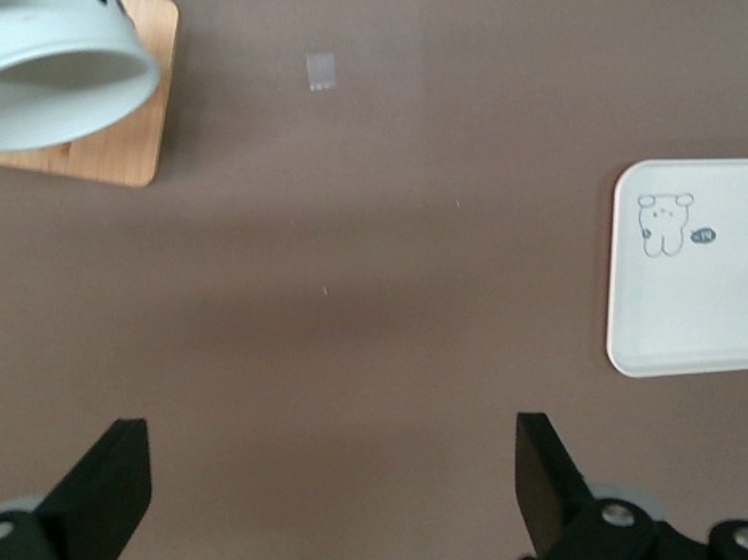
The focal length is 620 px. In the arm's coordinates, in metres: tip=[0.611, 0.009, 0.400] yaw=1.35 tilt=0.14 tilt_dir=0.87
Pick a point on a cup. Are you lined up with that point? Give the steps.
Cup: pixel (29, 20)
Going straight down, the gripper lands at: (307, 196)
Offset right in the image ≈ -0.107 m
Offset up in the image ≈ 0.120 m
Image right, in the arm's axes = (cos(yaw), sin(yaw)) = (cos(1.35), sin(1.35)) = (0.219, 0.976)
Image up, in the arm's axes = (-sin(yaw), cos(yaw)) = (-0.976, 0.219)
Move = offset right × image right + offset up × image up = -0.107 × (0.219, 0.976) + 0.120 × (-0.976, 0.219) = (-0.141, -0.078) m
Goal = tip + move = (0.611, 0.009) + (-0.141, -0.078) = (0.470, -0.069) m
Distance to move = √((-0.141)² + (-0.078)²) = 0.161 m
Lined up (within 0.02 m)? 0.161 ≥ 0.02, so no
